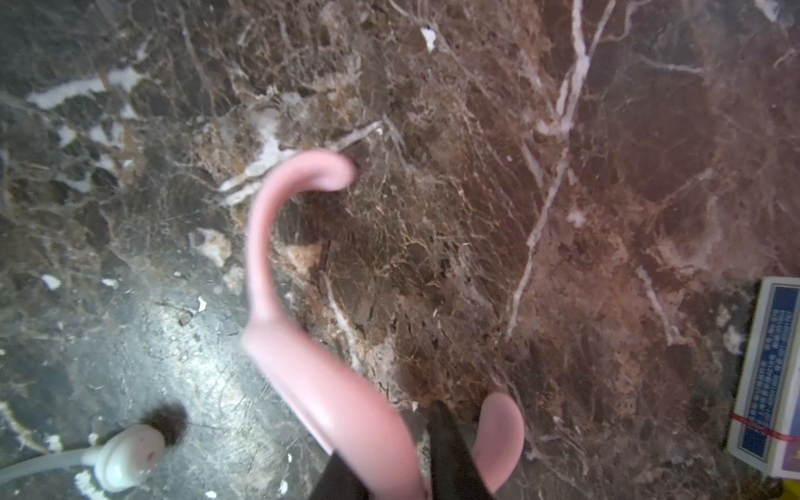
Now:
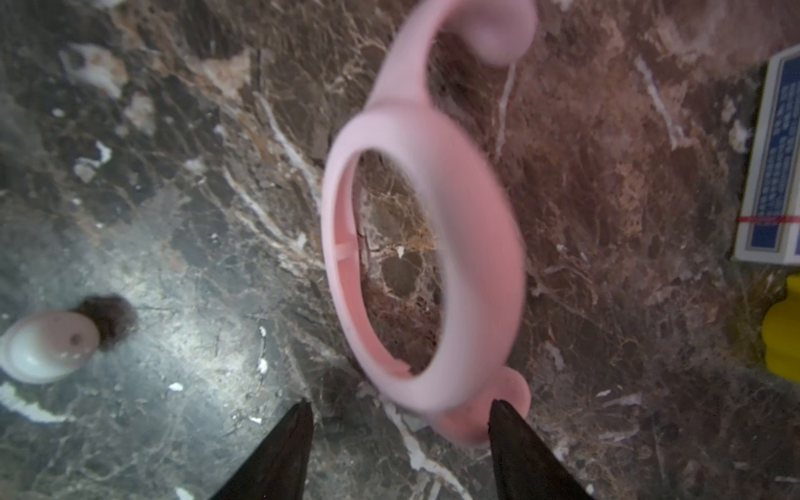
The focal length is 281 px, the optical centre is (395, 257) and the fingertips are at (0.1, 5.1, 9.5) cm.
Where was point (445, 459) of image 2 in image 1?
out of view
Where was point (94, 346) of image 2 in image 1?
[160, 458]
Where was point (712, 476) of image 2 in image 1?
out of view
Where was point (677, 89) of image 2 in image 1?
[674, 295]
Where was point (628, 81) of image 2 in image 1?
[630, 285]
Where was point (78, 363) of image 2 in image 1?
[148, 475]
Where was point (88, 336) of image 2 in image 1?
[159, 452]
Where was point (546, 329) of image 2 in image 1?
[536, 492]
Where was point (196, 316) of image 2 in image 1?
[239, 437]
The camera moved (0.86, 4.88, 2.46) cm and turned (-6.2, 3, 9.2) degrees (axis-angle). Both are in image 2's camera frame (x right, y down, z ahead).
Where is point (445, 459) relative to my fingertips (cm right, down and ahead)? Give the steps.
In image 1: out of view, so can't triangulate
Depth by eye ≈ 12.3 cm
Right of the camera ≈ 2.2 cm
Down from the camera ≈ 8.3 cm
Offset = (right, down, depth) − fingertips = (2.2, 8.3, 12.3) − (0.1, 5.1, 9.5) = (2.1, 3.2, 2.8) cm
Would closing now pinch that exact spot? no
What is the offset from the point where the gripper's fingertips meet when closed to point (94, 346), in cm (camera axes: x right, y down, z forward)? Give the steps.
In image 1: (160, 458)
Lens distortion: small
Corrected for the turn = (160, 458) rotated by (6.2, -3, -9.2) degrees = (185, 456)
Parallax in y = 456 − 346 = 110 px
Pixels from centre = 456 − 257 = 199 px
Depth = (focal length × move down − pixels from centre × move ahead) ÷ parallax = (281 × 4.88 − 199 × 2.46) ÷ 110 = (1371.28 − 489.54) ÷ 110 = 881.74 ÷ 110 = 8.0 cm
Right of the camera = (x − centre x) × depth ÷ focal length = (94 − 395) × 8.0 ÷ 281 = -8.6 cm
Down from the camera = (y − centre y) × depth ÷ focal length = (346 − 257) × 8.0 ÷ 281 = 2.5 cm
Offset = (right, down, depth) − fingertips = (-8.6, 2.5, 8.0) − (0.1, 5.1, 9.5) = (-8.7, -2.6, -1.5) cm
Would closing now pinch that exact spot? no
